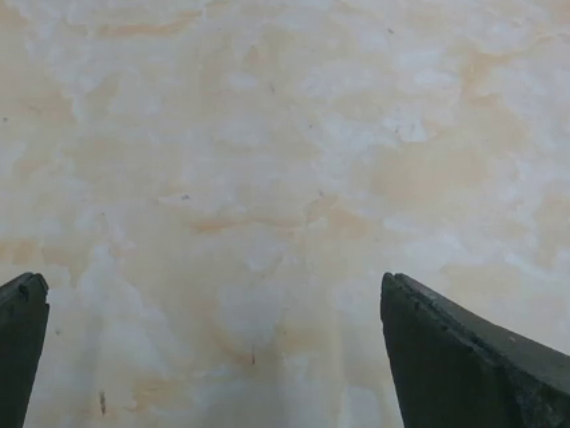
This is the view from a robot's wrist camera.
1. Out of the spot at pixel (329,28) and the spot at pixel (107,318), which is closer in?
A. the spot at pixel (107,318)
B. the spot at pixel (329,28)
A
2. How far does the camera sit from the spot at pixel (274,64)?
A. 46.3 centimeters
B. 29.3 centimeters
B
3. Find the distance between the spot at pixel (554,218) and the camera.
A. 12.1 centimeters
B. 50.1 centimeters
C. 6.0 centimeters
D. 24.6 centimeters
D
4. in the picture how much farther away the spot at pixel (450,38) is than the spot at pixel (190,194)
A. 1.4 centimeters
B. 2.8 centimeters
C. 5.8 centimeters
C
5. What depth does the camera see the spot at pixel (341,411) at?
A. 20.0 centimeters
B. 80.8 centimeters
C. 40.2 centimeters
A
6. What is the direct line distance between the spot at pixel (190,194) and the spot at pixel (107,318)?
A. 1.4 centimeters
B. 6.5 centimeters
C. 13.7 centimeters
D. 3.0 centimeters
B
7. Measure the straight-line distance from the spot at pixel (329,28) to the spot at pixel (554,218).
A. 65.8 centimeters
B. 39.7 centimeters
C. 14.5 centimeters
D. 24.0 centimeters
C
